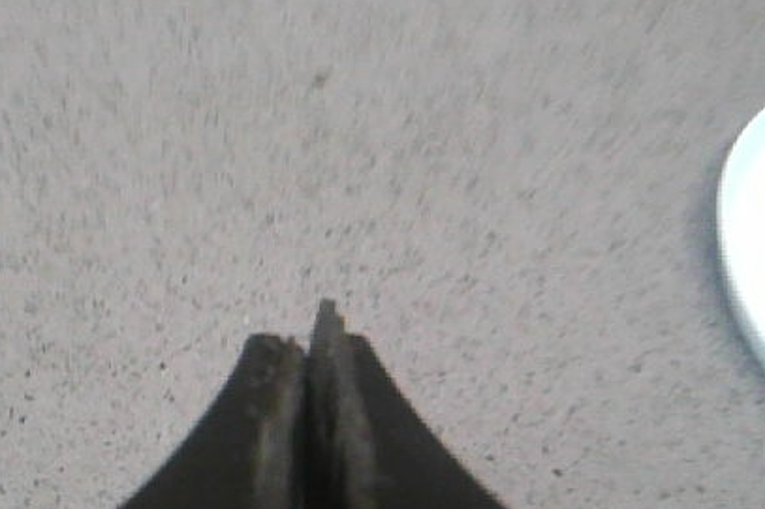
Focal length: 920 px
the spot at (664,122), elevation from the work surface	0.000 m.
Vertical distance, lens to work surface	0.257 m.
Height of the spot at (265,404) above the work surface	0.165 m.
